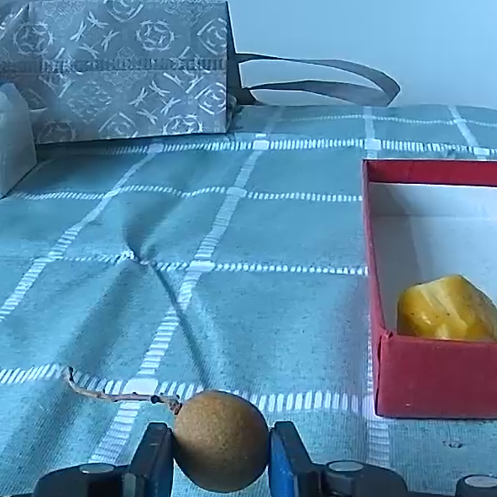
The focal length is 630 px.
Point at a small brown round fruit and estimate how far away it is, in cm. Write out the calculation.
Pixel: (219, 431)
Opposite edges: (220, 391), (220, 492)
Span in pixels = 492 - 391 = 101 px
Actual span ≈ 2.4 cm
Depth = focal length * actual span / span in pixels = 630 * 2.4 / 101 = 15.0 cm
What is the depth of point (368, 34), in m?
0.731
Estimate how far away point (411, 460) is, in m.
0.195
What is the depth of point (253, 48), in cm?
77.0
